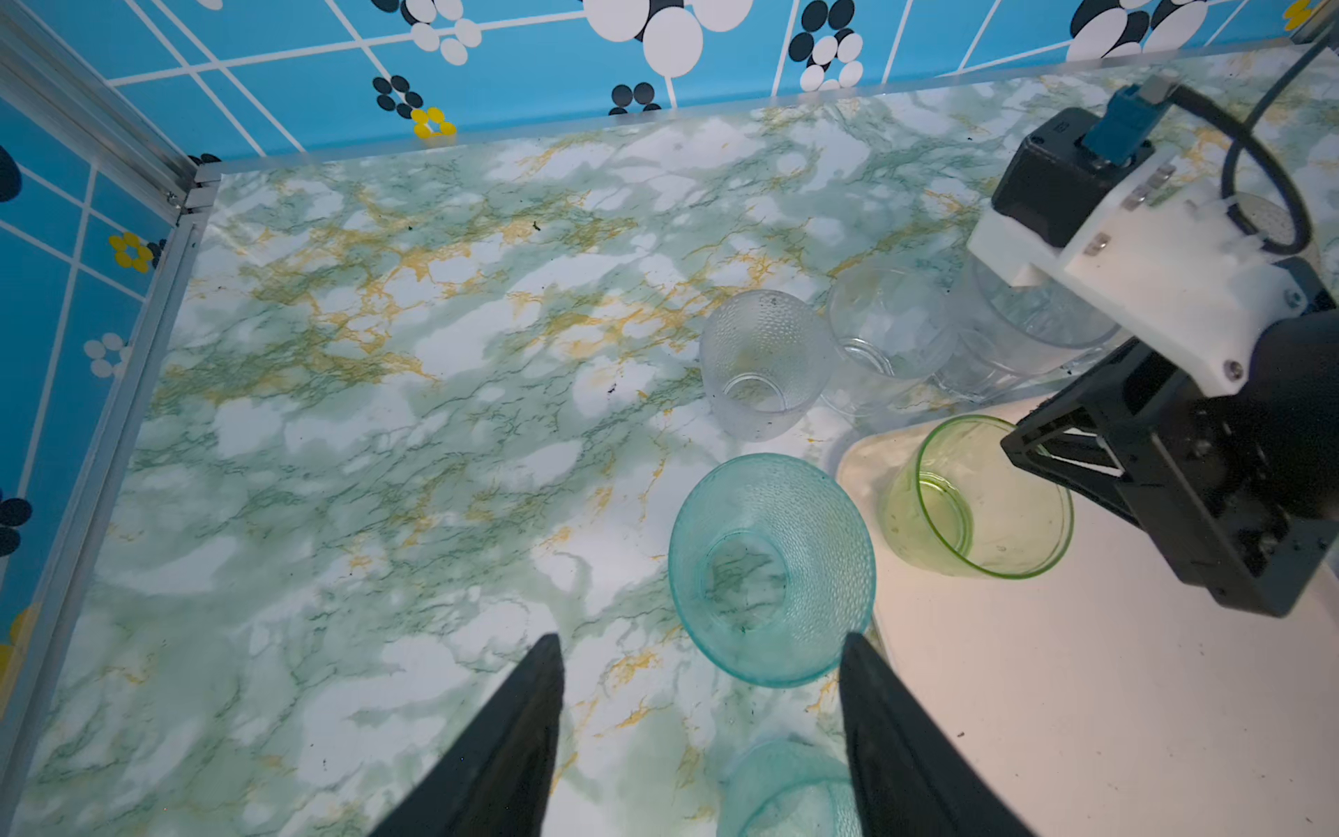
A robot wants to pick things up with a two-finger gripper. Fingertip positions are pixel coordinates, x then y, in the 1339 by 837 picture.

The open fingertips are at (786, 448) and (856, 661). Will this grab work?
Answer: Yes

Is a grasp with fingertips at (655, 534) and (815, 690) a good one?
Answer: Yes

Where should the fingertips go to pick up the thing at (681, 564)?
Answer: [[659, 523], [820, 685]]

